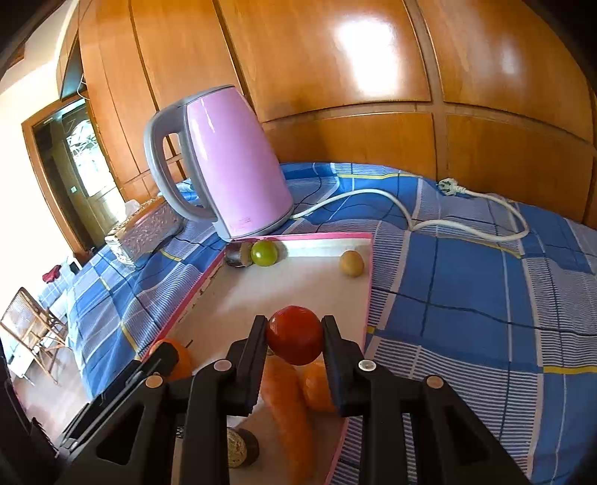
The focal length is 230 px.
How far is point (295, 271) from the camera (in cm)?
26.6
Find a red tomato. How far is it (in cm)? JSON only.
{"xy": [294, 334], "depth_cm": 10.2}
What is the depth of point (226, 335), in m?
0.214
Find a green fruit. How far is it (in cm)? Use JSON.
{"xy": [263, 253], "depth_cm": 27.5}
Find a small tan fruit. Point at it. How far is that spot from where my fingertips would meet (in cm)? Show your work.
Where the fingertips would meet: at (295, 323), depth ≈ 12.9 cm
Small tan fruit: at (350, 263), depth ≈ 22.8 cm
Forward = object depth − fingertip depth = 22.8 − 12.9 = 9.9 cm
Right of the fingertips ≈ 5.7 cm
Down from the fingertips ≈ -3.3 cm
Distance = √(forward² + right² + down²) = √(9.9² + 5.7² + (-3.3)²) = 11.9 cm
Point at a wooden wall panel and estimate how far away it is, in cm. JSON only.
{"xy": [373, 75], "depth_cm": 28.1}
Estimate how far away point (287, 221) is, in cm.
37.1
